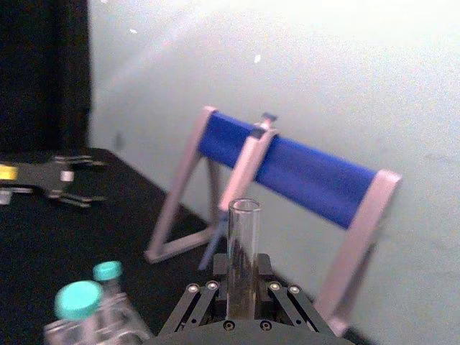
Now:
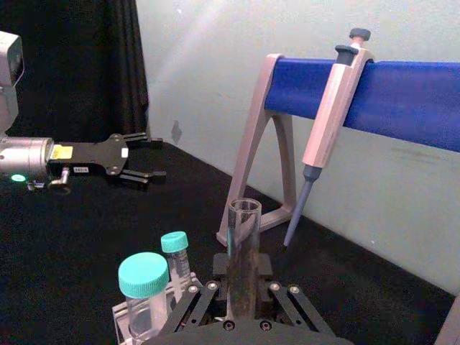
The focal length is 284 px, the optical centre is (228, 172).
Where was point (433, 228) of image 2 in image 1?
[317, 258]
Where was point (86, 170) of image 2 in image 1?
[26, 191]
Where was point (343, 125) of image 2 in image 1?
[254, 180]
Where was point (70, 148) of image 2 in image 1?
[13, 169]
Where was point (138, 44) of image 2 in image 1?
[87, 50]
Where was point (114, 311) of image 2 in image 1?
[47, 328]
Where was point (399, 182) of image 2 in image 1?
[298, 220]
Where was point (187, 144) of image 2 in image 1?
[128, 157]
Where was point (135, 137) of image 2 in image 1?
[78, 160]
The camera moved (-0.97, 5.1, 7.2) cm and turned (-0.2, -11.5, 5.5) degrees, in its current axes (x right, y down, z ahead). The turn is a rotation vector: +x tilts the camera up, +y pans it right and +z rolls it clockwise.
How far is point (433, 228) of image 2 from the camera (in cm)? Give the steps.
Match in image 1: (317, 258)
Lens distortion: small
Corrected for the turn = (317, 258) rotated by (0.2, 11.5, -5.5) degrees = (393, 252)
Parallax in x = 393 - 433 = -40 px
Pixels from centre = 393 - 228 = 165 px
Depth = (focal length * move right - pixels from centre * move ahead) / parallax = (284 * (-0.97) - 165 * 7.2) / (-40) = (-275.48 - 1188) / (-40) = -1463.48 / (-40) = 36.6 cm
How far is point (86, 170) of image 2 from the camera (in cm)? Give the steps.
Match in image 1: (26, 191)
Lens distortion: small
Corrected for the turn = (26, 191) rotated by (0.2, 11.5, -5.5) degrees = (104, 203)
Parallax in y = 203 - 170 = 33 px
Pixels from centre = 203 - 172 = 31 px
Depth = (focal length * move down - pixels from centre * move ahead) / parallax = (284 * 5.1 - 31 * 7.2) / 33 = (1448.4 - 223.2) / 33 = 1225.2 / 33 = 37.1 cm
